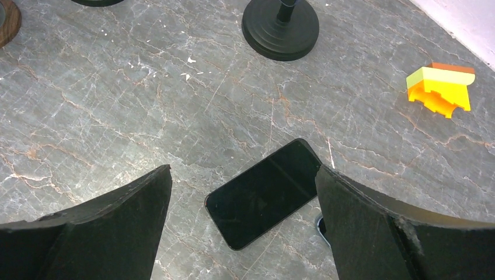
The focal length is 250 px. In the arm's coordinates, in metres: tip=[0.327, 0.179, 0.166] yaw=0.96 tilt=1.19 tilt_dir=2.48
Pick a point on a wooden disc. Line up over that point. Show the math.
Wooden disc: at (13, 24)
Going straight down, the gripper lands at: (227, 193)
Gap right in the image ≈ -0.276 m
Gap up in the image ≈ 0.206 m
Image right, in the arm's axes = (cos(yaw), sin(yaw)) = (cos(0.96), sin(0.96)) = (0.574, 0.819)
Image up, in the arm's axes = (-sin(yaw), cos(yaw)) = (-0.819, 0.574)
Move = gap right * image right + gap up * image up = -0.276 * (0.574, 0.819) + 0.206 * (-0.819, 0.574) = (-0.327, -0.108) m
Goal = tip + move = (0.327, 0.179) + (-0.327, -0.108) = (0.000, 0.071) m
Length of the move = sqrt((-0.327)^2 + (-0.108)^2) = 0.344 m
Lined up to begin with (within 0.02 m)? 0.344 >= 0.02, so no
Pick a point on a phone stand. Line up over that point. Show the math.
Phone stand: at (281, 23)
Going straight down, the gripper lands at: (227, 193)
Gap right in the image ≈ 0.068 m
Gap up in the image ≈ 0.233 m
Image right, in the arm's axes = (cos(yaw), sin(yaw)) = (cos(0.96), sin(0.96)) = (0.574, 0.819)
Image up, in the arm's axes = (-sin(yaw), cos(yaw)) = (-0.819, 0.574)
Move = gap right * image right + gap up * image up = 0.068 * (0.574, 0.819) + 0.233 * (-0.819, 0.574) = (-0.152, 0.189) m
Goal = tip + move = (0.327, 0.179) + (-0.152, 0.189) = (0.175, 0.368) m
Length of the move = sqrt((-0.152)^2 + 0.189^2) = 0.243 m
Lined up to begin with (within 0.02 m)? 0.243 >= 0.02, so no
